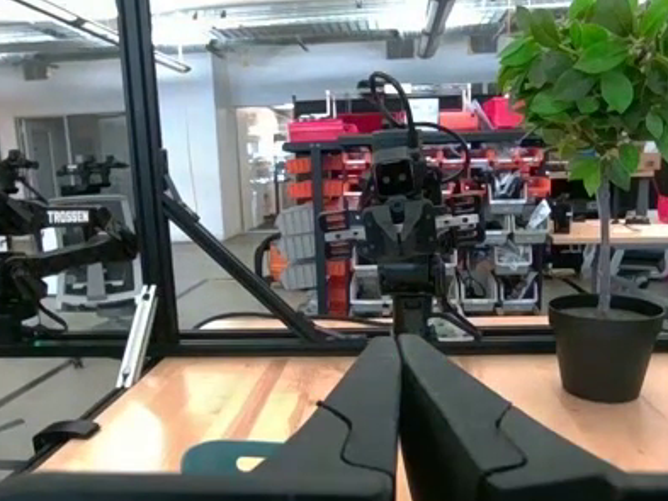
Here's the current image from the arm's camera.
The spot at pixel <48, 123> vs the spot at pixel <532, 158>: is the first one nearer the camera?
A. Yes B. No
B
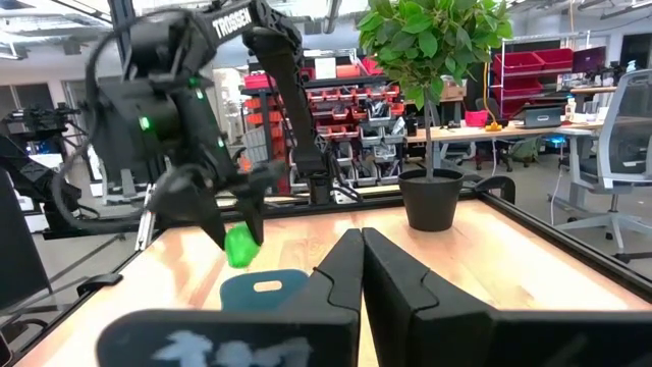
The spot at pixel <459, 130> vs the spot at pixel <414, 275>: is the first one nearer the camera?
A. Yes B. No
B
